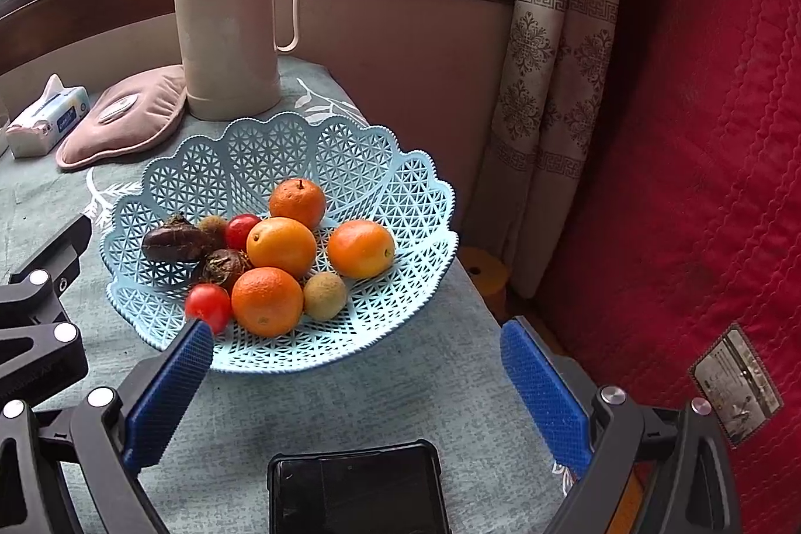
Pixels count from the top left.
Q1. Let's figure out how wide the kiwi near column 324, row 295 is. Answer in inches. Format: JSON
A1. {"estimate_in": 1.0}

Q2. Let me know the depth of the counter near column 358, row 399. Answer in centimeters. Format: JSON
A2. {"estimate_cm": 16.7}

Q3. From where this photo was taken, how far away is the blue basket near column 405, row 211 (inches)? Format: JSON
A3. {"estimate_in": 9.6}

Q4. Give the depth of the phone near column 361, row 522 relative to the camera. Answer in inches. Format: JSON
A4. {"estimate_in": 4.4}

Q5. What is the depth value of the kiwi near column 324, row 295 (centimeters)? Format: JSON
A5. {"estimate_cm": 19.4}

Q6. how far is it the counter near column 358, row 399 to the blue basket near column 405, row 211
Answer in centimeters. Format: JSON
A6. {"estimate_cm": 12.8}

